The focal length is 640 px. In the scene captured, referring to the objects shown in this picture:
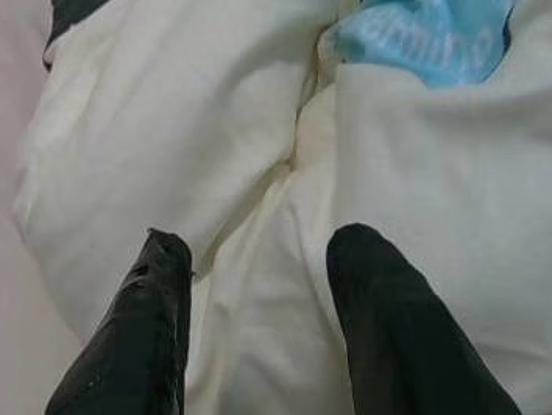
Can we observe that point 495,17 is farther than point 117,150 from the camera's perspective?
No

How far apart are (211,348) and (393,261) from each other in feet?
0.310

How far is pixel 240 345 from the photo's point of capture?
16.9 cm

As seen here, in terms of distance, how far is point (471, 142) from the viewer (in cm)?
13.9

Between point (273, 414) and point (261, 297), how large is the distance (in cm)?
3.7

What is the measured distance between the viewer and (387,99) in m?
0.149

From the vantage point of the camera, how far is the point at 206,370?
0.583ft

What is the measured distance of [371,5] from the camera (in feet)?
0.571

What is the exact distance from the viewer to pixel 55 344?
0.797 feet

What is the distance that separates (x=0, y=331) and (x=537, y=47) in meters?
0.219

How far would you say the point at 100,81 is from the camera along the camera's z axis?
19.5 cm

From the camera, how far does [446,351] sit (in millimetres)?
75

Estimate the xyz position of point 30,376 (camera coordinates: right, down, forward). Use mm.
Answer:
(-95, 66, 235)

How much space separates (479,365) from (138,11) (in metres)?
0.163

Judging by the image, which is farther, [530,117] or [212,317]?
[212,317]

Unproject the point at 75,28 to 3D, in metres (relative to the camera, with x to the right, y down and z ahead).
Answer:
(-0.098, -0.088, 0.297)

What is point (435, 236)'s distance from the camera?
5.42 inches

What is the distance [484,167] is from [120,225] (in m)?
0.098

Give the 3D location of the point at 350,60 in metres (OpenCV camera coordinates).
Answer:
(0.020, -0.040, 0.172)

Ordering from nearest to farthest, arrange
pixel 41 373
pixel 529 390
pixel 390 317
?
pixel 390 317 < pixel 529 390 < pixel 41 373

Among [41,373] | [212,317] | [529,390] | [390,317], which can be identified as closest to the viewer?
[390,317]

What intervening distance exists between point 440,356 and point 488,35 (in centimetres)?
9.8

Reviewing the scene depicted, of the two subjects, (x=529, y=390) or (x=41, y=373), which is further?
(x=41, y=373)
